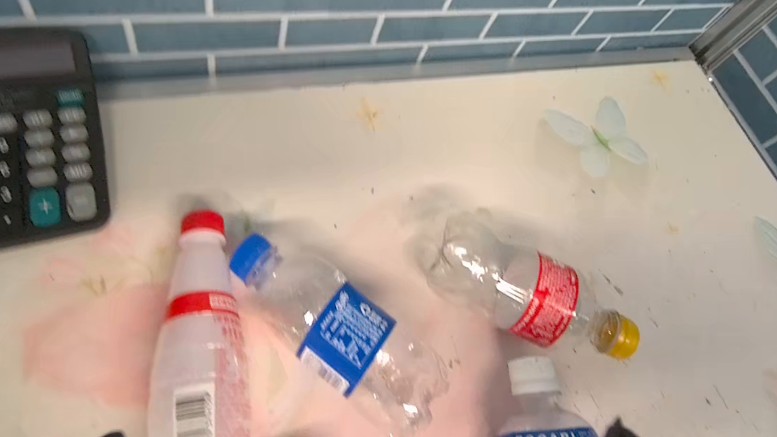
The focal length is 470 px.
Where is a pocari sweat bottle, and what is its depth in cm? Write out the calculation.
Pixel: (362, 352)
Edge pixels: (239, 246), (431, 411)
Apparent size = √((431 - 239)² + (411 - 246)²) = 253 px
Actual size ≈ 15.5 cm
Depth = focal length · actual size / apparent size = 470 · 15.5 / 253 = 28.8 cm
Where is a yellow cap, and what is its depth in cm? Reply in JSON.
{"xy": [630, 337], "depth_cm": 34.8}
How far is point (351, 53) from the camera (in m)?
0.479
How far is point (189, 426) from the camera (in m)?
0.250
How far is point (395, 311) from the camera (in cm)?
36.3
